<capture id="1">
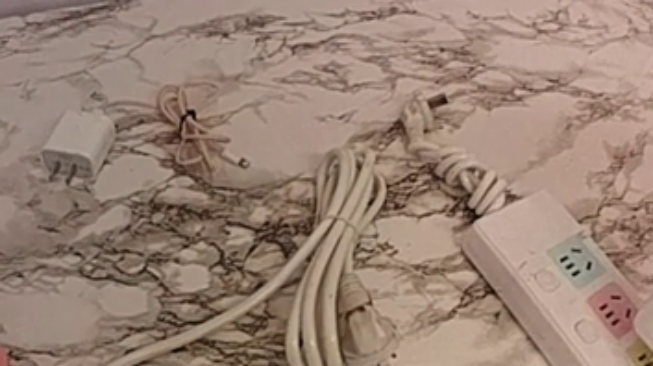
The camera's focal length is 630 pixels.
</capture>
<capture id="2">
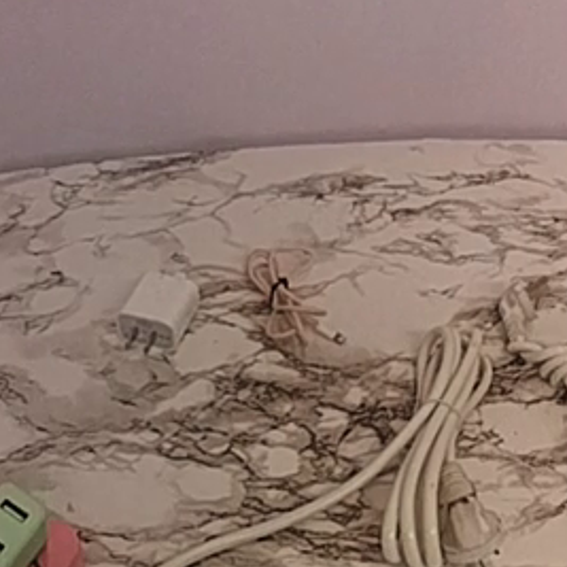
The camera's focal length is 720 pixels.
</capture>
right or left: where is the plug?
left
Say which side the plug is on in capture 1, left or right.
left
